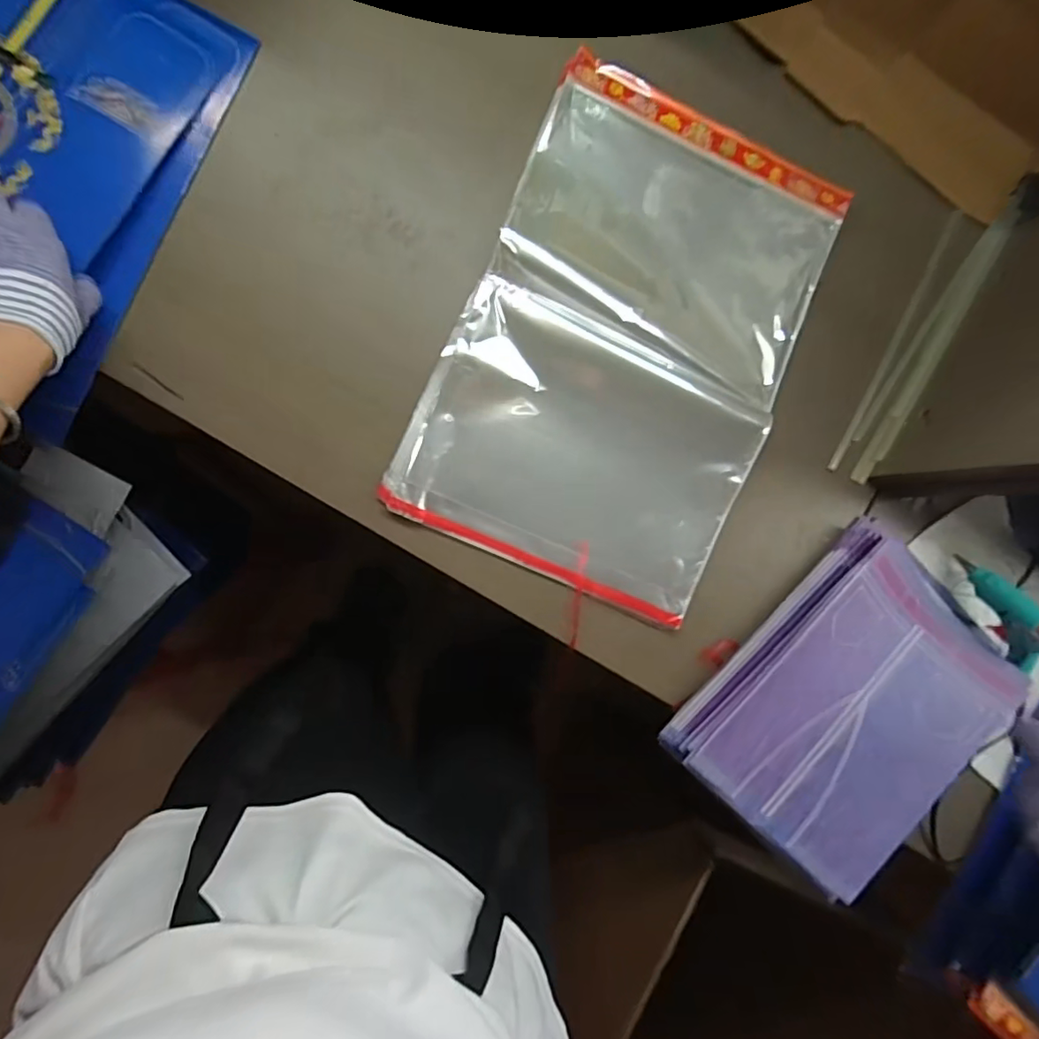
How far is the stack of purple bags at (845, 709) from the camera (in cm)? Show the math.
Endpoints: (952, 604), (747, 827)
Real size ≈ 29.0 cm
Apparent size = √((952 - 747)² + (827 - 604)²) = 303 px
Focal length ≈ 570 px
Depth = focal length · real size / apparent size = 570 · 29.0 / 303 = 54.6 cm
